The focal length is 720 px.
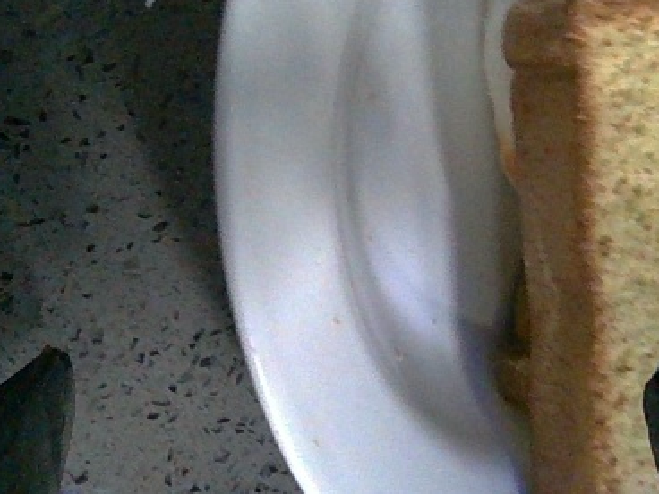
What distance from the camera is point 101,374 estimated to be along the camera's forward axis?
0.118m

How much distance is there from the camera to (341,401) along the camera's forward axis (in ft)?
0.388

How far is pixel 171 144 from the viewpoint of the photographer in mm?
122

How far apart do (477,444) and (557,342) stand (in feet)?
0.103

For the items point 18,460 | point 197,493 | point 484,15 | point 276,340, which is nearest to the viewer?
point 18,460

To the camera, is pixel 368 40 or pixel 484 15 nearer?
pixel 368 40

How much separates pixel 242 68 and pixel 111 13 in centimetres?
3.1

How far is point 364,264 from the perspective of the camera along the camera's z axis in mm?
148

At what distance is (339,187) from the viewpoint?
0.464 ft

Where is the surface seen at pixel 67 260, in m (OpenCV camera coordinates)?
(-0.042, 0.002, 0.112)

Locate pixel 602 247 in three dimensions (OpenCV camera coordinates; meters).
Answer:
(0.049, 0.000, 0.132)

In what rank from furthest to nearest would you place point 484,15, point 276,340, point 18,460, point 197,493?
point 484,15 > point 197,493 > point 276,340 > point 18,460

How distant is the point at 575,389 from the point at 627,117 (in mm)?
52

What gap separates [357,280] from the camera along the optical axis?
146 mm

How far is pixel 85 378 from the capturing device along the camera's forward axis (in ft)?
0.380

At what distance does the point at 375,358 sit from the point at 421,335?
0.031 metres

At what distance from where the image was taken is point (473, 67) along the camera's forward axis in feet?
0.541

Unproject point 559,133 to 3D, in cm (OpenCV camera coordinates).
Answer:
(4.2, -2.1, 13.2)

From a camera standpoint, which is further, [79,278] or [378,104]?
[378,104]

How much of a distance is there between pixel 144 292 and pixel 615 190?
8.6cm

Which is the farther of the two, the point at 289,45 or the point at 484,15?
the point at 484,15

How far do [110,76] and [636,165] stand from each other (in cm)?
9.4

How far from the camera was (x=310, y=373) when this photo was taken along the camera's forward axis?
0.110 meters
